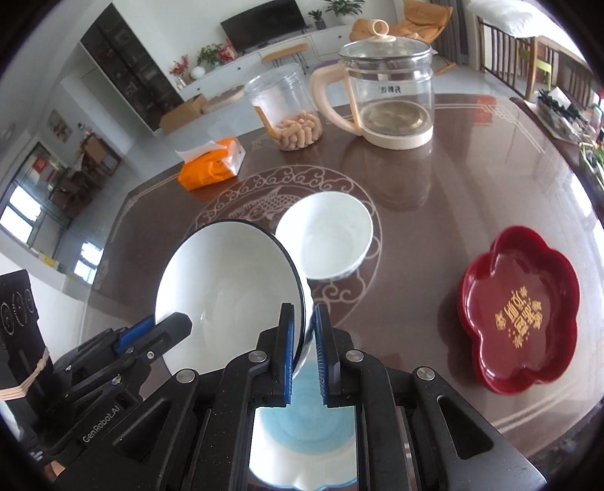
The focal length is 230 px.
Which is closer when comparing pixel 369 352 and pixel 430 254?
pixel 369 352

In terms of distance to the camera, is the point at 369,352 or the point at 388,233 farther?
the point at 388,233

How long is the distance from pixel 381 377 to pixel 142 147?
4.083 m

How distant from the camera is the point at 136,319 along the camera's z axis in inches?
14.89

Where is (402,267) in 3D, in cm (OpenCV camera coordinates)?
(12.5, 2.1, 26.3)

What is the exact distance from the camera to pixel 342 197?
272 mm

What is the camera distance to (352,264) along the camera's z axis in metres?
0.228

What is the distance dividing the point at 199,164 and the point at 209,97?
105.52 inches

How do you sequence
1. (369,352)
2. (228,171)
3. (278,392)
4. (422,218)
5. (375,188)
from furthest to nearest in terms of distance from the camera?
(228,171) > (375,188) > (422,218) > (369,352) > (278,392)

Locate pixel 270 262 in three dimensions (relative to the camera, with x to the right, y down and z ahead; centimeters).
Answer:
(-1.6, 0.7, 13.4)

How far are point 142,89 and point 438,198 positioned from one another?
3.601m

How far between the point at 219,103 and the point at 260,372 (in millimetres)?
2749

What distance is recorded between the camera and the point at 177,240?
43.7cm

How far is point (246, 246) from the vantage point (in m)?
0.140

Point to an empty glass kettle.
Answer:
[392, 87]

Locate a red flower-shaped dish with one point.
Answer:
(516, 309)

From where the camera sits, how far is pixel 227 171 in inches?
17.58

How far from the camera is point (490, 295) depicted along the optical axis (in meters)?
0.186

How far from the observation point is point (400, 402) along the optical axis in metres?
0.064
